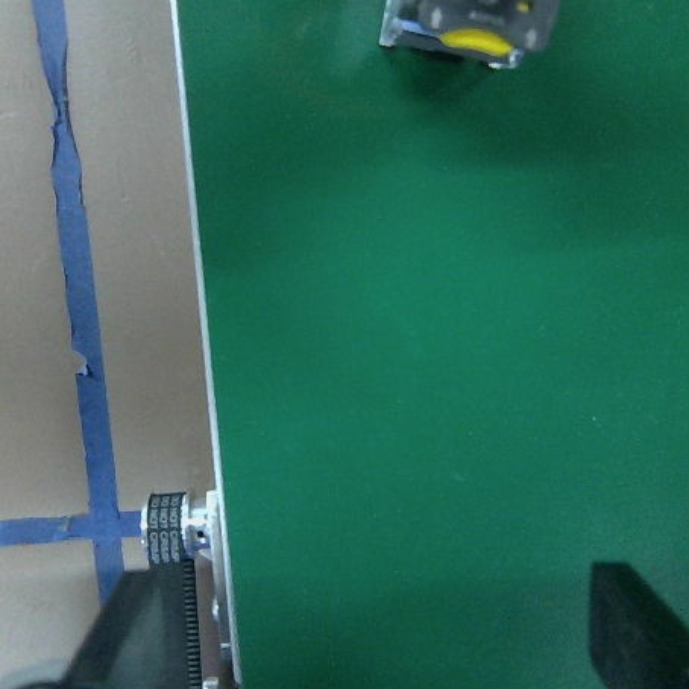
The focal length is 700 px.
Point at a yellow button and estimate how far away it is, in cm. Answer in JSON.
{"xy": [478, 41], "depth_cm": 14.1}
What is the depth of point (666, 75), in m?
0.163
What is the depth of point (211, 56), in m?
0.160
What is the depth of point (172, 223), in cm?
23.4
